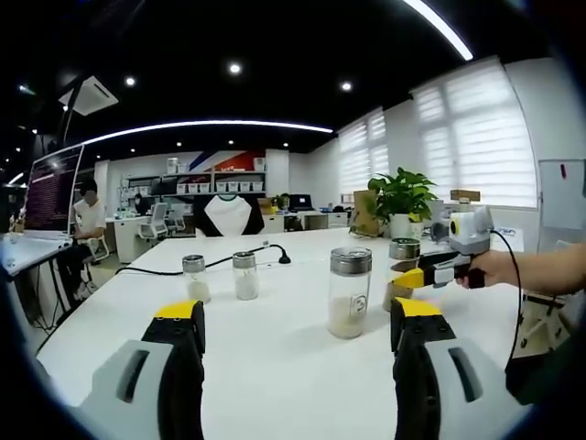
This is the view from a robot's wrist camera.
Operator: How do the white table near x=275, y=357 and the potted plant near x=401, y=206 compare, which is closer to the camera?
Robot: white table
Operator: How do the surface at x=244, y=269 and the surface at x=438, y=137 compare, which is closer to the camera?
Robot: surface at x=244, y=269
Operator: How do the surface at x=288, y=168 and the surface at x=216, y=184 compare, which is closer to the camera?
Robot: surface at x=216, y=184
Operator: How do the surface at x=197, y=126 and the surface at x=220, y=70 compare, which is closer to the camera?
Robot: surface at x=220, y=70
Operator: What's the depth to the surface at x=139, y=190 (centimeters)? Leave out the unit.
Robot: 384
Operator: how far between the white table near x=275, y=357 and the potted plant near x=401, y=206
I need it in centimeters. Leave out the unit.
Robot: 87
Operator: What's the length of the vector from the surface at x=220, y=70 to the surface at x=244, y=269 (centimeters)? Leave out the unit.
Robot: 295
